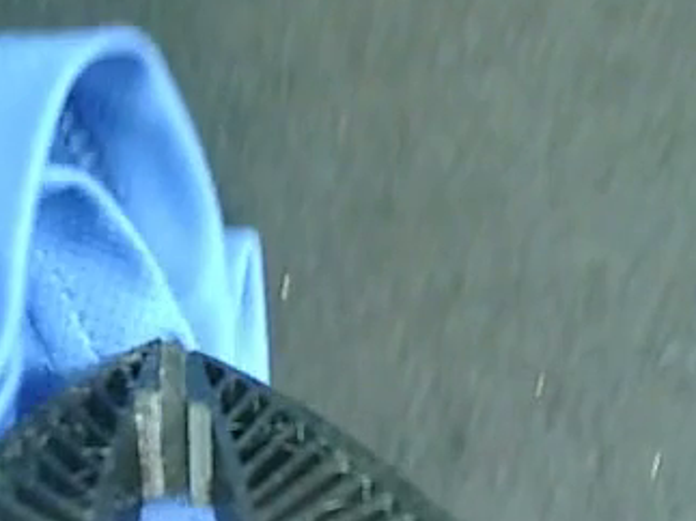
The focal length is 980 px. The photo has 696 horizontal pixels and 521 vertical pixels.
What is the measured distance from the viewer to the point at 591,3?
5.83 inches

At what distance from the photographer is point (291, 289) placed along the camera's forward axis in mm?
150

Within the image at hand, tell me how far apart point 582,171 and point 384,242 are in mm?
31

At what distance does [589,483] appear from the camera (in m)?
0.160

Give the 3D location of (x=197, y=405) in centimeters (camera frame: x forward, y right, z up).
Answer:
(11.7, -1.8, -1.7)

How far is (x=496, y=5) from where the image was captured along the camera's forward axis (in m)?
0.147

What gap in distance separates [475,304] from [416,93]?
0.033m

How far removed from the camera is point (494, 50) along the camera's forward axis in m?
0.148

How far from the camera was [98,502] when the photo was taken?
3.81 inches

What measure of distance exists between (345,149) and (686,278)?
55 millimetres

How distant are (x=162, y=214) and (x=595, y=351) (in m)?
0.071

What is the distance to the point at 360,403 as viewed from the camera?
154 mm

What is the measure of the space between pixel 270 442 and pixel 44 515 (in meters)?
0.025

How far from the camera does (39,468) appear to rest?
99mm

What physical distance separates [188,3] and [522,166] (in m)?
0.056

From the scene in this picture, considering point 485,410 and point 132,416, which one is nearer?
point 132,416

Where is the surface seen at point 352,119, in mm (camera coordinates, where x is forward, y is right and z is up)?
(147, 1, 21)

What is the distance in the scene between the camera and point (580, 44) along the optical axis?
0.149 metres

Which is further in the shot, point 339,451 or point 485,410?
point 485,410

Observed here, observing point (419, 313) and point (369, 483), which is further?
point (419, 313)

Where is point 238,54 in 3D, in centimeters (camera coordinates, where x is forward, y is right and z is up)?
(14.3, -1.6, 3.1)
